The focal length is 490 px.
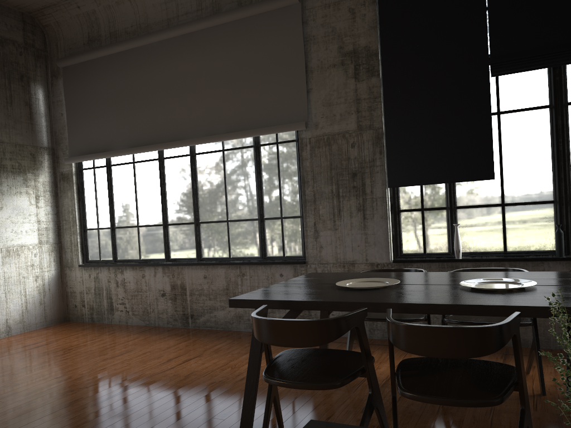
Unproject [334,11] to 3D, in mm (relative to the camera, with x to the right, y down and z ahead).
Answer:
(625, -2764, 6264)

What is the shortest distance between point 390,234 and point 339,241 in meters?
0.65

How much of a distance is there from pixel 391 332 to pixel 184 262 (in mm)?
5205

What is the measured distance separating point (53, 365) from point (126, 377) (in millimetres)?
1253

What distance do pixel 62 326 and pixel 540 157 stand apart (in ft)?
24.6

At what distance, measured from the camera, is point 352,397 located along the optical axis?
431 cm

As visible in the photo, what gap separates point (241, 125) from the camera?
6890mm

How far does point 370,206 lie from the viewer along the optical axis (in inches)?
244

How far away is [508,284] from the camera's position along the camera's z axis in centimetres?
370

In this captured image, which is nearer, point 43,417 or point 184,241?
point 43,417

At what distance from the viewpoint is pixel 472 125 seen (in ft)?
18.5

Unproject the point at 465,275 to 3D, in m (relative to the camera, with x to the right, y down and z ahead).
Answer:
(1.58, 0.40, 4.32)

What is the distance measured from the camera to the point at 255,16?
672cm

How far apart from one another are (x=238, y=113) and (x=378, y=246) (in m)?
2.69

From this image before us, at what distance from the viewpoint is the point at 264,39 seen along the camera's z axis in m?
6.66

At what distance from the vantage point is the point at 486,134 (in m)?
5.57

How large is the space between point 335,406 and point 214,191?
160 inches

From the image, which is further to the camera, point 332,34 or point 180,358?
point 332,34

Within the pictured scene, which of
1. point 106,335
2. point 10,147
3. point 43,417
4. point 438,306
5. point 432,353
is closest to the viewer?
point 432,353

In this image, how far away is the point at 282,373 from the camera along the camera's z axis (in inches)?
128

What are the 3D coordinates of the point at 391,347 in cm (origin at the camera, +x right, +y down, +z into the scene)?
(66, 73, 307)

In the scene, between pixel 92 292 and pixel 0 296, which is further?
pixel 92 292

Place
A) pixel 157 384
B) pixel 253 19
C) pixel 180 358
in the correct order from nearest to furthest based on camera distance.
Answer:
pixel 157 384 < pixel 180 358 < pixel 253 19
